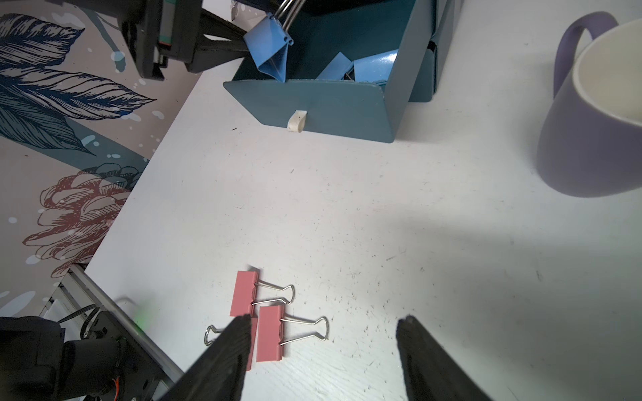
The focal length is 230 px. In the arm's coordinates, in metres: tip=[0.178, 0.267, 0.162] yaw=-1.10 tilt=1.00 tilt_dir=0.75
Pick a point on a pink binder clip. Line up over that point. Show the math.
Pink binder clip: at (271, 313)
Going straight down, the gripper lands at: (383, 325)
Gap right in the image ≈ -0.125 m
Gap up in the image ≈ 0.010 m
Image right, in the arm's axes = (cos(yaw), sin(yaw)) = (cos(-1.10), sin(-1.10)) = (0.454, -0.891)
Image up, in the arm's axes = (-sin(yaw), cos(yaw)) = (0.891, 0.454)
Move = gap right * image right + gap up * image up = -0.125 * (0.454, -0.891) + 0.010 * (0.891, 0.454) = (-0.048, 0.116) m
Target = tip + move = (0.178, 0.267) + (-0.048, 0.116) = (0.130, 0.383) m
Distance to move = sqrt((-0.048)^2 + 0.116^2) = 0.126 m
Lined up before moving (within 0.02 m)? 0.126 >= 0.02, so no
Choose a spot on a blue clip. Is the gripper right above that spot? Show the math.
Blue clip: at (268, 40)
Going straight down, the gripper lands at: (383, 325)
Gap right in the image ≈ -0.042 m
Gap up in the image ≈ 0.192 m
Image right, in the arm's axes = (cos(yaw), sin(yaw)) = (cos(-1.10), sin(-1.10)) = (0.454, -0.891)
Image up, in the arm's axes = (-sin(yaw), cos(yaw)) = (0.891, 0.454)
Move = gap right * image right + gap up * image up = -0.042 * (0.454, -0.891) + 0.192 * (0.891, 0.454) = (0.152, 0.125) m
Target = tip + move = (0.178, 0.267) + (0.152, 0.125) = (0.330, 0.392) m
Distance to move = sqrt(0.152^2 + 0.125^2) = 0.197 m
Lined up (within 0.02 m)? 0.197 >= 0.02, so no
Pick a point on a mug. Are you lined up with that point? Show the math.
Mug: at (580, 153)
Going straight down, the gripper lands at: (383, 325)
Gap right in the image ≈ 0.158 m
Gap up in the image ≈ 0.101 m
Image right, in the arm's axes = (cos(yaw), sin(yaw)) = (cos(-1.10), sin(-1.10)) = (0.454, -0.891)
Image up, in the arm's axes = (-sin(yaw), cos(yaw)) = (0.891, 0.454)
Move = gap right * image right + gap up * image up = 0.158 * (0.454, -0.891) + 0.101 * (0.891, 0.454) = (0.162, -0.095) m
Target = tip + move = (0.178, 0.267) + (0.162, -0.095) = (0.340, 0.172) m
Distance to move = sqrt(0.162^2 + (-0.095)^2) = 0.188 m
Lined up (within 0.02 m)? 0.188 >= 0.02, so no
